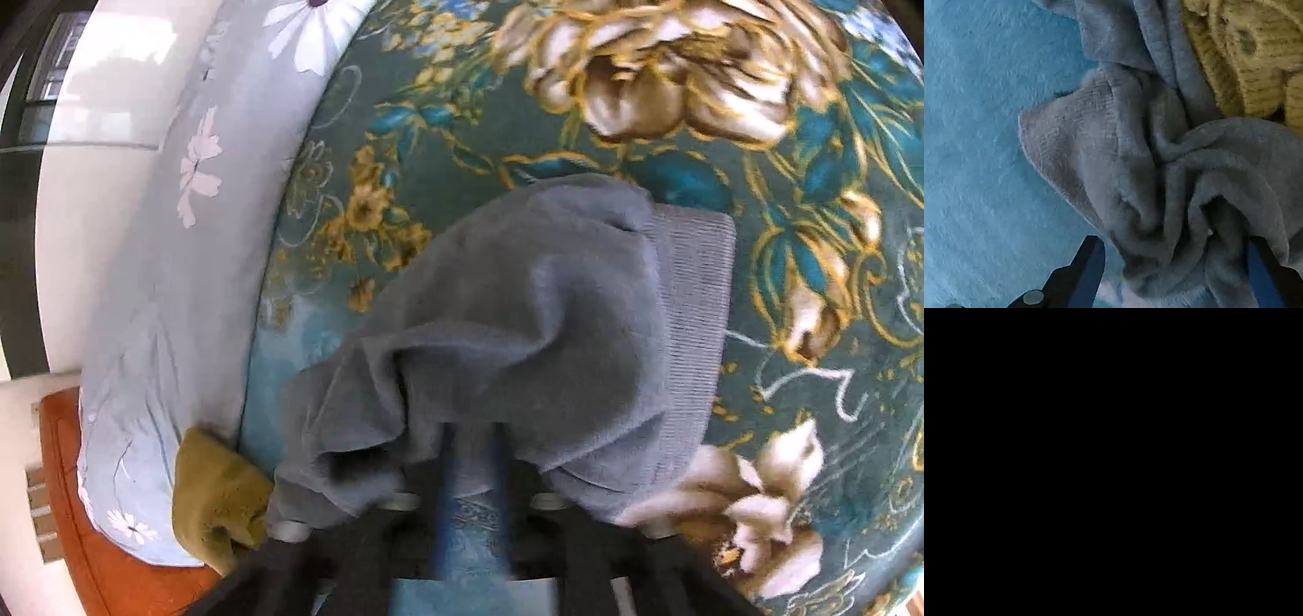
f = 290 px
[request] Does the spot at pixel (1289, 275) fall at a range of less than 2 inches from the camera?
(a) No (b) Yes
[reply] a
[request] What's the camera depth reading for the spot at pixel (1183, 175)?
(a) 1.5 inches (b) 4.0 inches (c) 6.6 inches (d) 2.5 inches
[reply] b
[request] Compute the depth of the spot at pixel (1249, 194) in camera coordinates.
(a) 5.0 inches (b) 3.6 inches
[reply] b
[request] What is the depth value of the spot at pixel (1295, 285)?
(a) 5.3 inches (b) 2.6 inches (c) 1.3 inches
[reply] b
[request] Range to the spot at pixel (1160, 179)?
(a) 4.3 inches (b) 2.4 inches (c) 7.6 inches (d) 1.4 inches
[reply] a
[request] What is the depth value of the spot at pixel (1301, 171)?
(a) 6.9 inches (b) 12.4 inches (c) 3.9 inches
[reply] c
